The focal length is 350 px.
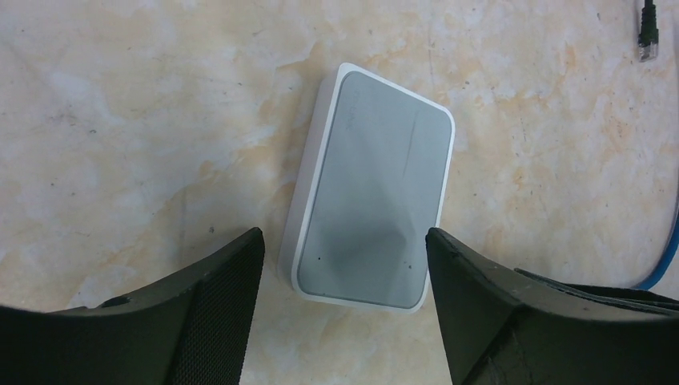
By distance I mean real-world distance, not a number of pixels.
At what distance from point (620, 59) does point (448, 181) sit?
0.221m

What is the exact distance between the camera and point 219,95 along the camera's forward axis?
149 millimetres

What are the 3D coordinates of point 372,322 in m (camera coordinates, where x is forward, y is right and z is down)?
(0.177, 0.014, 0.067)

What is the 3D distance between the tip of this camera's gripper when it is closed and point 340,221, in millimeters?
7

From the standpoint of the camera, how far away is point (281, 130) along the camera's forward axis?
0.160 m

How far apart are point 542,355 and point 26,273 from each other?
0.157 metres

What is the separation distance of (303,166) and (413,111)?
2.32 inches

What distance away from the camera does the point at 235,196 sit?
150 mm

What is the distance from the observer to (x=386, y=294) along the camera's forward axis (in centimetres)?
15.6

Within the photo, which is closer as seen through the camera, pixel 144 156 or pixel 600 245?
pixel 144 156

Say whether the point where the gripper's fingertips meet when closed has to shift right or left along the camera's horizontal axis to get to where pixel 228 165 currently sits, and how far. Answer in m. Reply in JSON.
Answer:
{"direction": "left", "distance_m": 0.050}

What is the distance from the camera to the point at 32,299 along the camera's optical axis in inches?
4.70

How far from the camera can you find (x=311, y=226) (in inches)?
5.59

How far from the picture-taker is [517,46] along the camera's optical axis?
23.4 cm

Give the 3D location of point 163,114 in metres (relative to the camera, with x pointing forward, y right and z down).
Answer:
(0.140, -0.074, -0.032)

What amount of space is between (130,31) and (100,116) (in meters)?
0.036

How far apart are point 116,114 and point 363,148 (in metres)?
0.099

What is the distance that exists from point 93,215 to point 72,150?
0.98 inches

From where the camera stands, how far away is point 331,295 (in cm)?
14.5

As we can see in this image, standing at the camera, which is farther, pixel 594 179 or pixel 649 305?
pixel 594 179

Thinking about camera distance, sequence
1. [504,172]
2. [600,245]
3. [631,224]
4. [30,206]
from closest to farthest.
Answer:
[30,206] → [504,172] → [600,245] → [631,224]

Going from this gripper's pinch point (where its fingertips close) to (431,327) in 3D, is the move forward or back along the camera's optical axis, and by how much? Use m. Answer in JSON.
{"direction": "forward", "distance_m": 0.044}

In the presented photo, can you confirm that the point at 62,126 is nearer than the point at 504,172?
Yes

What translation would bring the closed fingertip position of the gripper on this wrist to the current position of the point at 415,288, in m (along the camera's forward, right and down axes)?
(0.013, 0.033, 0.026)

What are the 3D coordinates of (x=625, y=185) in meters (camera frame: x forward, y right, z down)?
(0.286, 0.235, -0.006)

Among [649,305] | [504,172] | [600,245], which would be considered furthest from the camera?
[600,245]

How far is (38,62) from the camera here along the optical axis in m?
0.123
